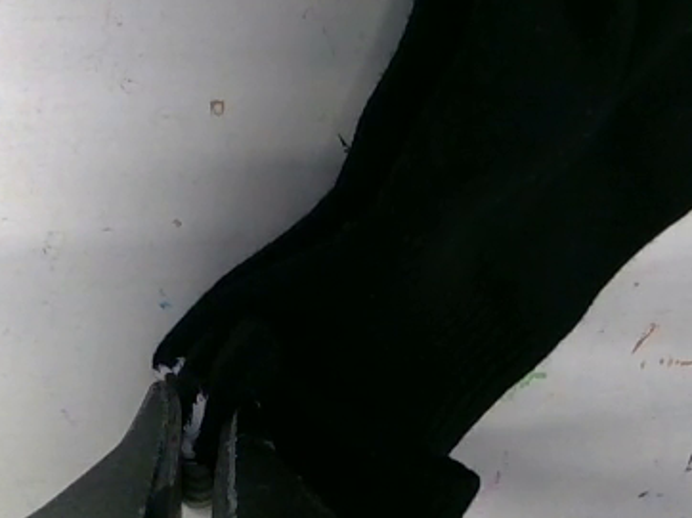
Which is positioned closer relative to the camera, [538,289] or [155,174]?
[155,174]

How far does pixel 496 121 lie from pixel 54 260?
87mm

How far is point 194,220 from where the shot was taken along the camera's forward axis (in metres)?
0.142

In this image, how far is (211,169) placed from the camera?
14.0 cm

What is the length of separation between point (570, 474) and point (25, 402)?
0.144m

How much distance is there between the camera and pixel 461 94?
14.4cm

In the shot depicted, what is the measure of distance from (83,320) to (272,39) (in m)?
0.064

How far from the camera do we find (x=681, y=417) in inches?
8.40

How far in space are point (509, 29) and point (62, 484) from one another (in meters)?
0.128

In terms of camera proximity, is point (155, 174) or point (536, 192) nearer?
point (155, 174)

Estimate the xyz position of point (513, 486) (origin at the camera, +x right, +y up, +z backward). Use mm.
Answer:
(44, -61, -202)

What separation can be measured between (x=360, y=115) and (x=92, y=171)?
51 millimetres

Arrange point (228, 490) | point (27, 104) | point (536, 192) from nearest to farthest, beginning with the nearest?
point (228, 490)
point (27, 104)
point (536, 192)

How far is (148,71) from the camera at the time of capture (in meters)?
0.129

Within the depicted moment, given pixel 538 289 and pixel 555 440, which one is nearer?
pixel 538 289

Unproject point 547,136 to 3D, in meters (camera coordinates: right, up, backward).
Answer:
(0.038, 0.023, -0.151)

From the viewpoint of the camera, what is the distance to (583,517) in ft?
0.713

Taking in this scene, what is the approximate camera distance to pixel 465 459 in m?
0.192

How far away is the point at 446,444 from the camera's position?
0.180m

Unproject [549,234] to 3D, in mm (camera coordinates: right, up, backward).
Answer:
(43, 5, -168)

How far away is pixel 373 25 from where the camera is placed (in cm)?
14.1

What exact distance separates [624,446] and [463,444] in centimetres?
5.0

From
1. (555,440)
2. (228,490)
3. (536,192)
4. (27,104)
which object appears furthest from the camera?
(555,440)
